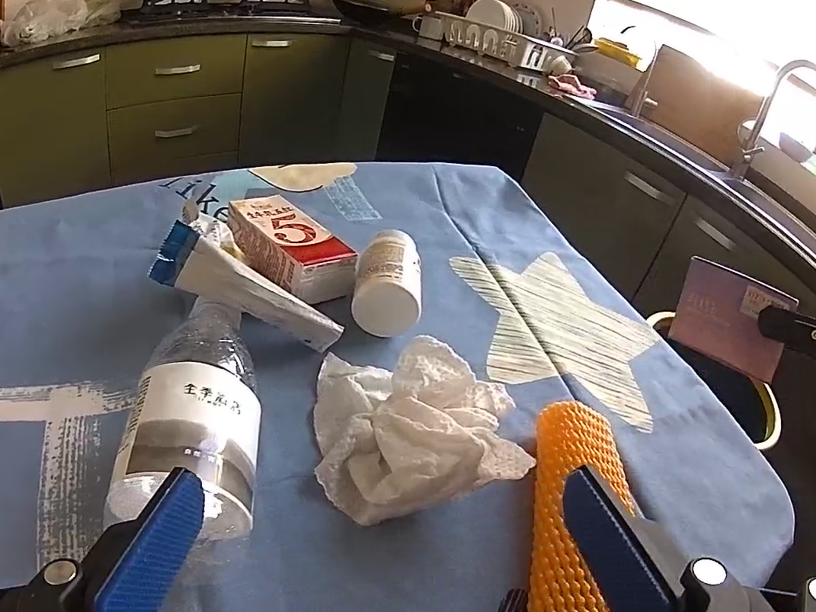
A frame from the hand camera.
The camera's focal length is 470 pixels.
A person stands across from the camera looking straight at it. To that person, is the flattened tube on the left or right side of the white jar?
right
Suppose the frame were flipped horizontally; would the flattened tube then be rightward of the white jar?
yes
If this photo were flipped upside down, would the white jar appear above the crumpled tissue?
no
